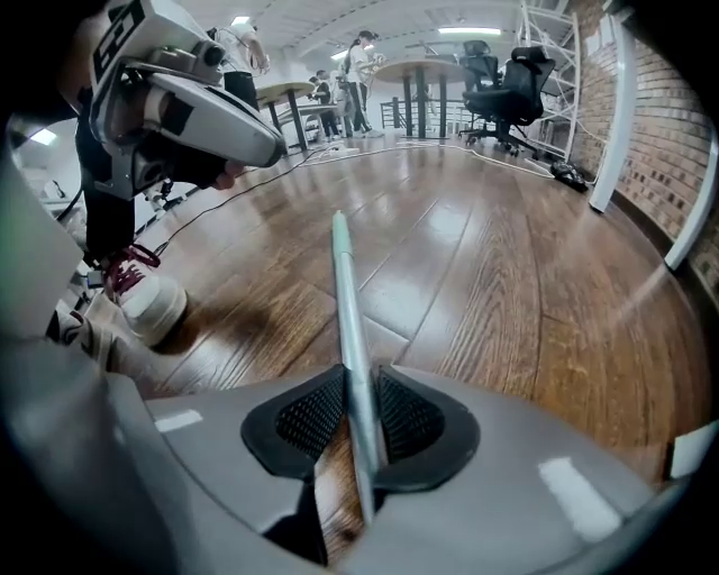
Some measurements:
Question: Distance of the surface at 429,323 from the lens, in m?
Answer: 0.12

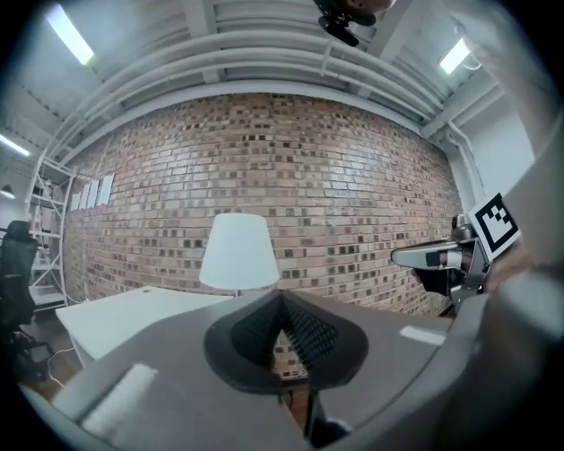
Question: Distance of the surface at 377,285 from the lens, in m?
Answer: 0.79

